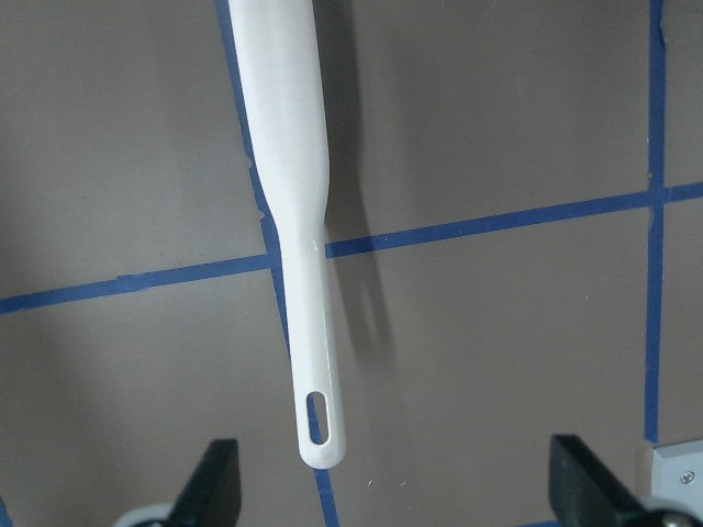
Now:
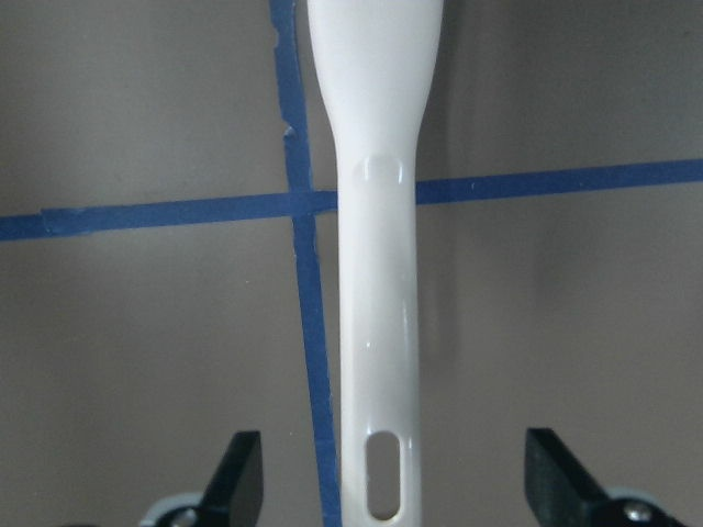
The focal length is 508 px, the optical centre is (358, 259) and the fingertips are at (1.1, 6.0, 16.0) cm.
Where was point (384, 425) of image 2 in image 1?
[315, 388]
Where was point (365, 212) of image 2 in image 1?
[296, 269]
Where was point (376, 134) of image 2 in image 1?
[298, 225]
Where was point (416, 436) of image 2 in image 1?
[337, 394]
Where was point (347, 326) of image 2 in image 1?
[292, 333]
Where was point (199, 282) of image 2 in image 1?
[216, 316]
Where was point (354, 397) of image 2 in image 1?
[298, 373]
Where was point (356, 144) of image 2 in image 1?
[289, 231]
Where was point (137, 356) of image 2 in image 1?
[180, 367]
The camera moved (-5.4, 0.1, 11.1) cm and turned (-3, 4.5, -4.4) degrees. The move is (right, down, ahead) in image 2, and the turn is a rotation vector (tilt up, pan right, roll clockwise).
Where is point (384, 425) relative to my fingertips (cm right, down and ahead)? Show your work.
Match in image 1: (315, 388)
Lens distortion: small
Corrected for the turn = (315, 388) rotated by (3, -4.5, 4.4) degrees = (266, 356)
Parallax in x = 266 - 384 = -118 px
Pixels from centre = 266 - 358 = -92 px
Depth = (focal length × move right - pixels from centre × move ahead) / parallax = (508 × (-5.4) - (-92) × 11.1) / (-118) = (-2743.2 - (-1021.2)) / (-118) = -1722 / (-118) = 14.6 cm
Right of the camera = (x - centre x) × depth / focal length = (384 - 358) × 14.6 / 508 = 0.7 cm
Down from the camera = (y - centre y) × depth / focal length = (425 - 259) × 14.6 / 508 = 4.8 cm
From the fingertips = (right, down, depth) - fingertips = (0.7, 4.8, 14.6) - (1.1, 6.0, 16.0) = (-0.4, -1.2, -1.4) cm
Would closing now pinch that exact spot? maybe
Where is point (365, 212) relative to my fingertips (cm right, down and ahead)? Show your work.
Match in image 1: (296, 269)
Lens distortion: small
Corrected for the turn = (296, 269) rotated by (3, -4.5, 4.4) degrees = (255, 236)
Parallax in x = 255 - 365 = -110 px
Pixels from centre = 255 - 358 = -103 px
Depth = (focal length × move right - pixels from centre × move ahead) / parallax = (508 × (-5.4) - (-103) × 11.1) / (-110) = (-2743.2 - (-1143.3)) / (-110) = -1599.9 / (-110) = 14.5 cm
Right of the camera = (x - centre x) × depth / focal length = (365 - 358) × 14.5 / 508 = 0.2 cm
Down from the camera = (y - centre y) × depth / focal length = (212 - 259) × 14.5 / 508 = -1.3 cm
From the fingertips = (right, down, depth) - fingertips = (0.2, -1.3, 14.5) - (1.1, 6.0, 16.0) = (-0.9, -7.3, -1.5) cm
Would closing now pinch that exact spot? no
